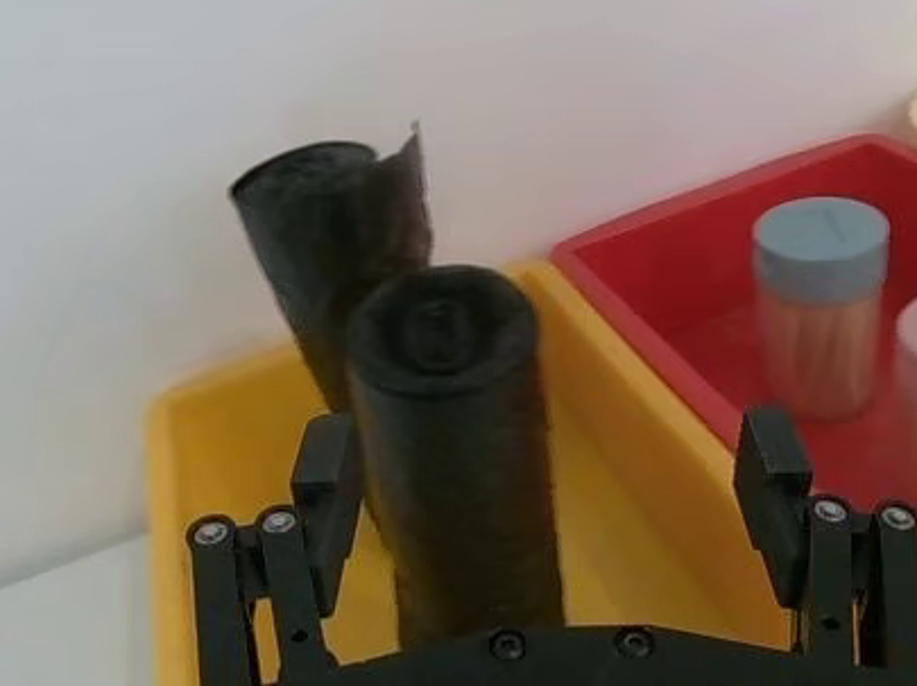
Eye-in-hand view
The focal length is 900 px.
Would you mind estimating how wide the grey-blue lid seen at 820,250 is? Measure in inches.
about 1.9in

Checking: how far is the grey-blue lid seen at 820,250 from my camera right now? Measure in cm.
about 33.6cm

